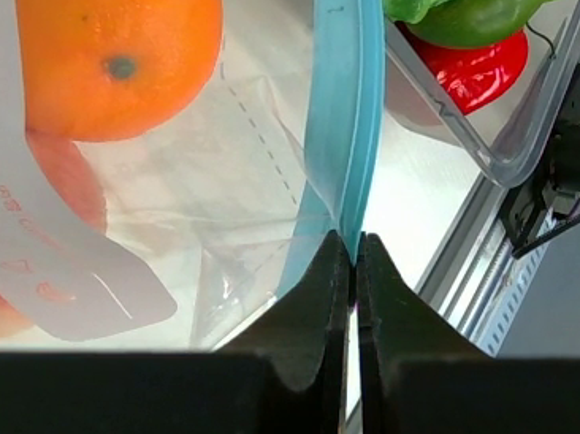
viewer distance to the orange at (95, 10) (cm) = 17.5
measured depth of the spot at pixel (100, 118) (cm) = 19.3
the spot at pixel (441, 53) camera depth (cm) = 32.8
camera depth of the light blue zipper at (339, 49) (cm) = 14.1
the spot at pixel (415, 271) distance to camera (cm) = 46.1
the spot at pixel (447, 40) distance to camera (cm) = 30.3
